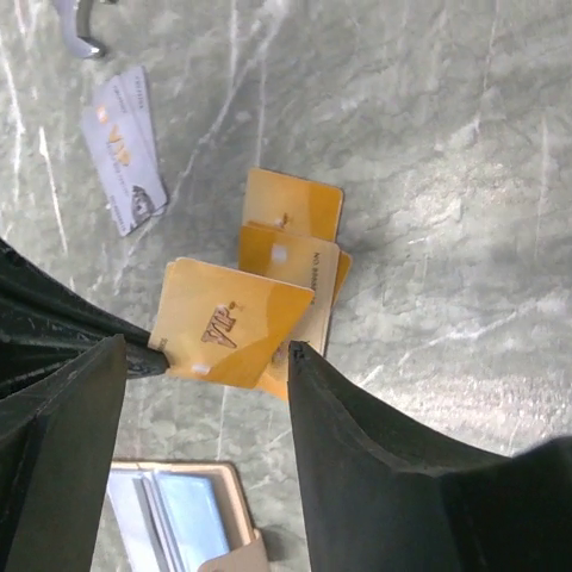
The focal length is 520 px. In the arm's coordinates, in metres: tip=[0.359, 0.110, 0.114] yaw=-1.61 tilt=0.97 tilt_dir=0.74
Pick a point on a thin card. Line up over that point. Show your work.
Thin card: at (230, 310)
Spot straight below the gripper: (383, 287)
Offset right in the image ≈ -0.037 m
Offset up in the image ≈ -0.006 m
Image right, in the arm's axes = (cos(yaw), sin(yaw)) = (cos(-1.61), sin(-1.61)) = (-0.039, -0.999)
Image up, in the arm's axes = (-sin(yaw), cos(yaw)) = (0.999, -0.039)
Move = offset right · image right + offset up · image up = -0.037 · (-0.039, -0.999) + (-0.006) · (0.999, -0.039) = (-0.005, 0.037) m
New position = tip + move = (0.359, 0.110) + (-0.005, 0.037) = (0.354, 0.147) m
Length of the move = √((-0.005)² + 0.037²) = 0.037 m
Lined up to begin with (within 0.02 m)? 0.037 ≥ 0.02, so no
